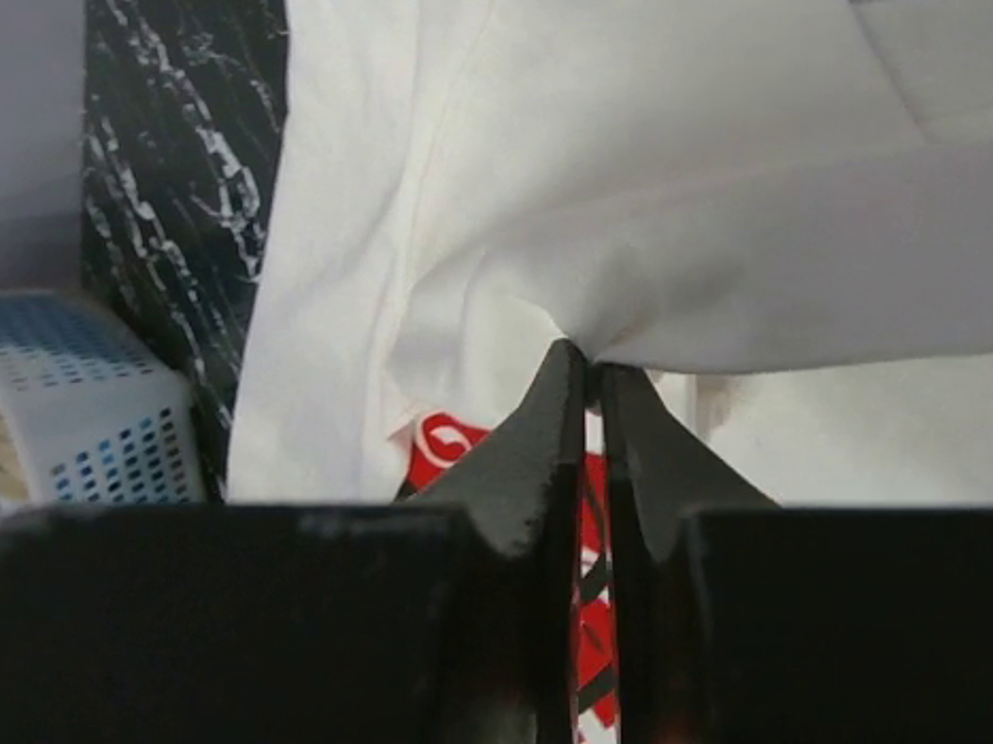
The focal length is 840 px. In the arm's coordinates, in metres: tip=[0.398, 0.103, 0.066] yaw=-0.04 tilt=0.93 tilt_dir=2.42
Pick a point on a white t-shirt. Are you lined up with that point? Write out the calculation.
White t-shirt: at (579, 28)
Going straight down, the gripper lands at: (641, 343)
Gap right in the image ≈ -0.057 m
Gap up in the image ≈ 0.053 m
Image right, in the arm's axes = (cos(yaw), sin(yaw)) = (cos(-0.04), sin(-0.04)) = (0.999, -0.040)
Image up, in the arm's axes = (-sin(yaw), cos(yaw)) = (0.040, 0.999)
Move = gap right × image right + gap up × image up = -0.057 × (0.999, -0.040) + 0.053 × (0.040, 0.999) = (-0.055, 0.055) m
Goal = tip + move = (0.398, 0.103) + (-0.055, 0.055) = (0.343, 0.158) m
Length of the move = √((-0.055)² + 0.055²) = 0.078 m
Lined up (within 0.02 m)? 0.078 ≥ 0.02, so no
